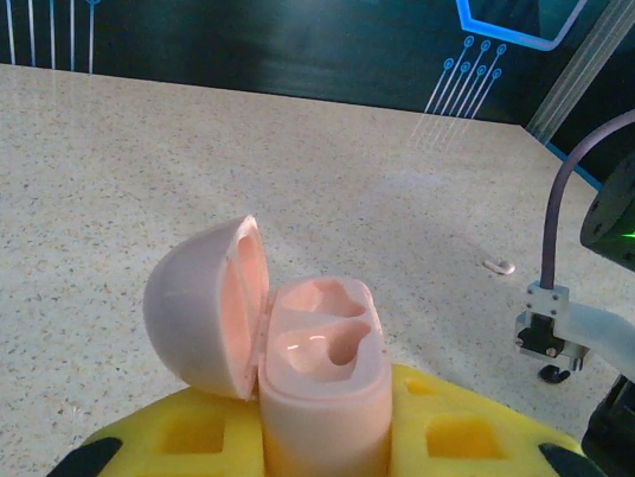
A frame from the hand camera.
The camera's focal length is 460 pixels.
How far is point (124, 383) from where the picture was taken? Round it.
11 inches
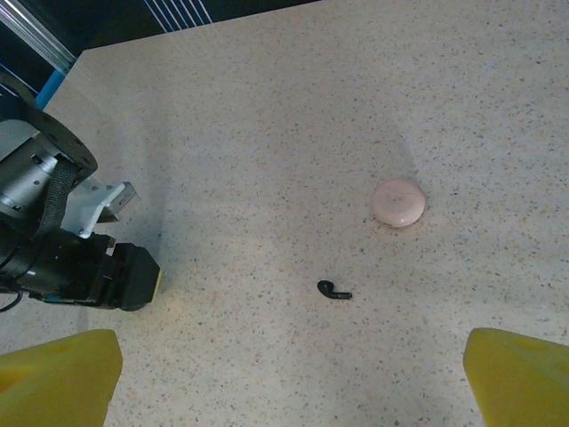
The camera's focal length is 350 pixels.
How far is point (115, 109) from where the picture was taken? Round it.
24 inches
